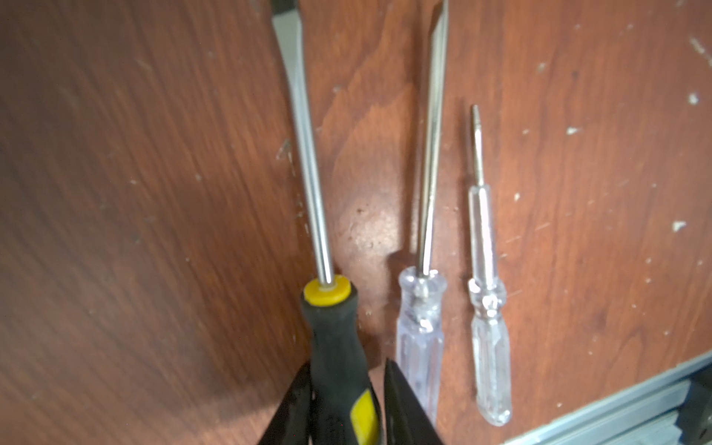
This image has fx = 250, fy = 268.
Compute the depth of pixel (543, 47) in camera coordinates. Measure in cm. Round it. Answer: Pixel (543, 47) is at a depth of 8 cm.
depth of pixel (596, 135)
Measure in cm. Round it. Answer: The z-distance from the camera to pixel (596, 135) is 9 cm.
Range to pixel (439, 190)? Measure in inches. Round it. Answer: Along the camera's viewing axis, pixel (439, 190) is 3 in out.
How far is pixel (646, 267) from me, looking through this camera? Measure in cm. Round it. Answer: The estimated depth of pixel (646, 267) from the camera is 12 cm.
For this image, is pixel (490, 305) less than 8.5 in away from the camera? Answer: Yep
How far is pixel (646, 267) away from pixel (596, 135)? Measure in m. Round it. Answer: The distance from pixel (646, 267) to pixel (596, 135) is 0.08 m.
